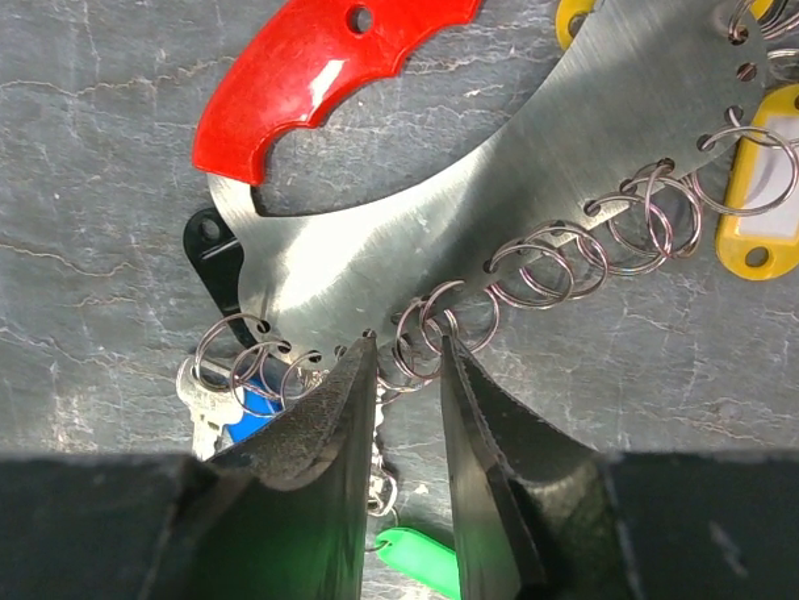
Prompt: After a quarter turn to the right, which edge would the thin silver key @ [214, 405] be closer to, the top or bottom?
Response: top

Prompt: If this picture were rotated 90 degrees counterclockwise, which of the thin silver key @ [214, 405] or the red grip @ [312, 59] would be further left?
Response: the red grip

